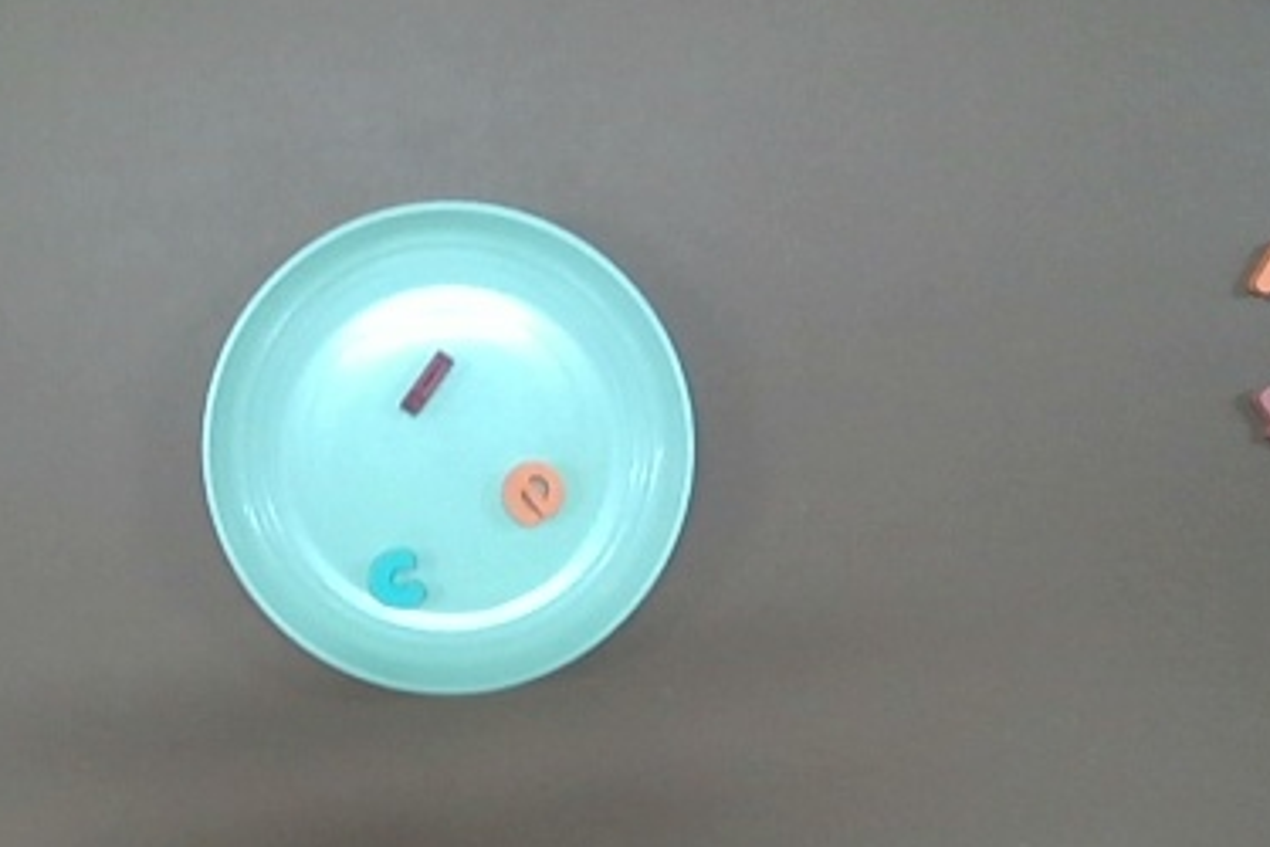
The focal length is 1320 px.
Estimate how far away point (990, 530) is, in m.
0.57
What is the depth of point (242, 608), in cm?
55.7
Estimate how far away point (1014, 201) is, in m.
0.55
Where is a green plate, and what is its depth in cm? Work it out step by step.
Location: (445, 448)
Endpoints: (201, 450), (695, 450)
Size in pixels = 695 − 201 = 494 px
True size ≈ 19.8 cm
Depth = focal length × true size ÷ size in pixels = 1320 × 19.8 ÷ 494 = 52.9 cm
